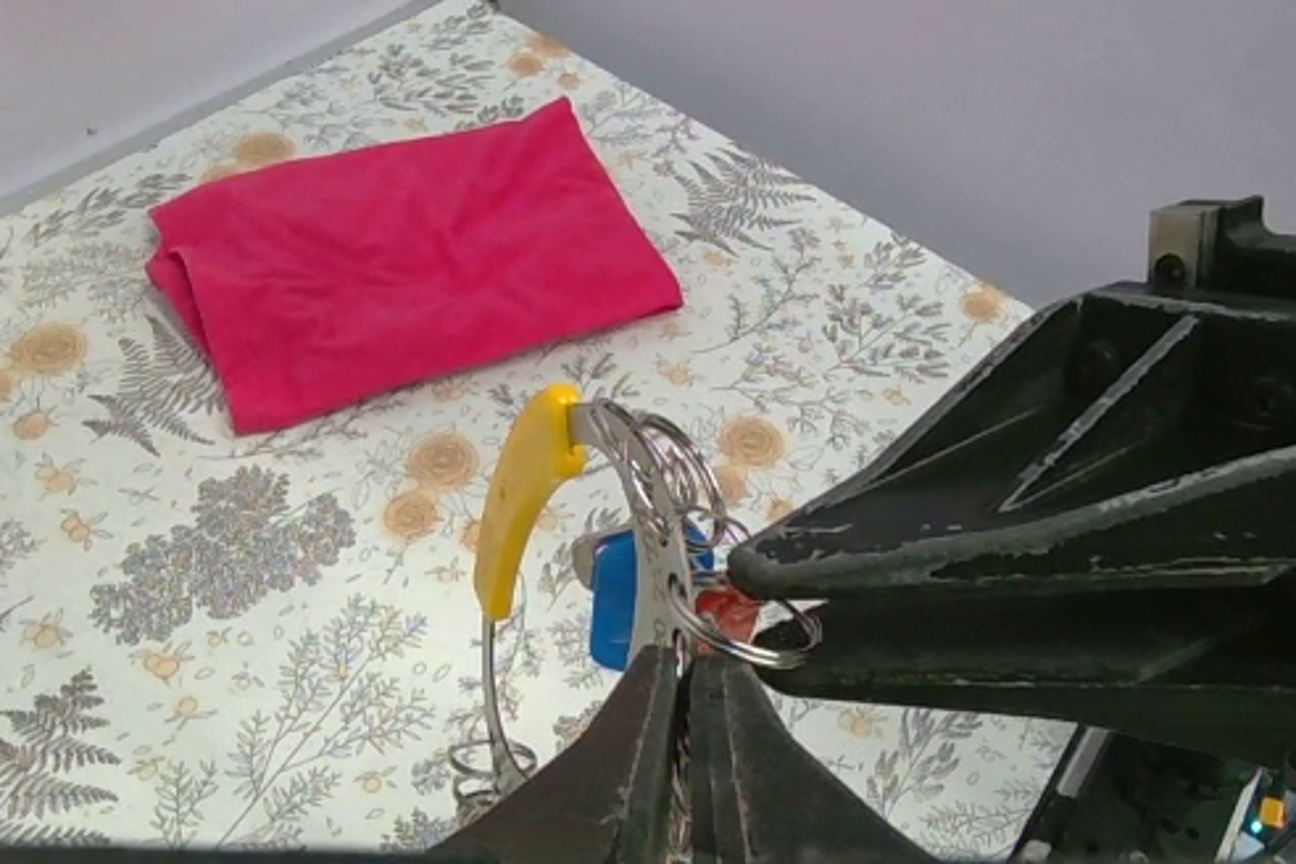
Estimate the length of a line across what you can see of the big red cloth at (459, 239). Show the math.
True size ≈ 29.1 cm
Edge pixels: (186, 323), (614, 192)
Size in pixels = √((614 − 186)² + (323 − 192)²) = 448 px
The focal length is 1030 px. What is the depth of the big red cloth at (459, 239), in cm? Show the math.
Distance from the camera = focal length × true size / size in pixels = 1030 × 29.1 / 448 = 66.9 cm
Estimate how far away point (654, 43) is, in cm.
83.5
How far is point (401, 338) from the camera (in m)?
0.601
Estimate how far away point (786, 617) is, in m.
0.154
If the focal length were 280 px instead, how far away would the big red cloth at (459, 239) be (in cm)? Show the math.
Distance from the camera = focal length × true size / size in pixels = 280 × 29.1 / 448 = 18.2 cm
